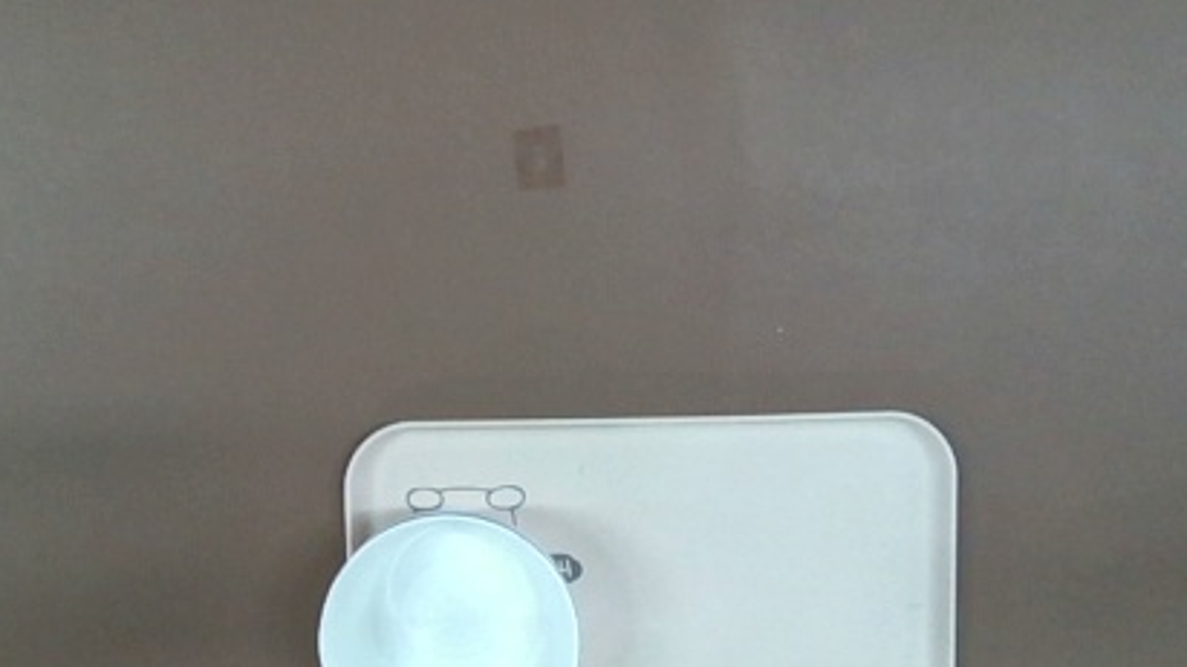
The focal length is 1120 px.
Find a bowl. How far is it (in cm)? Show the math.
Pixel: (446, 642)
Edges: (319, 642), (579, 642)
Span in pixels = 579 - 319 = 260 px
Physical span ≈ 12.0 cm
Distance = focal length * physical span / span in pixels = 1120 * 12.0 / 260 = 51.7 cm
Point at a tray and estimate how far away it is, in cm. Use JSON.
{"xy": [758, 581], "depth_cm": 57.0}
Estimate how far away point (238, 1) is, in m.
0.547
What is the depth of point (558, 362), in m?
0.562
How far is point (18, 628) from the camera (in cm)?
57.0
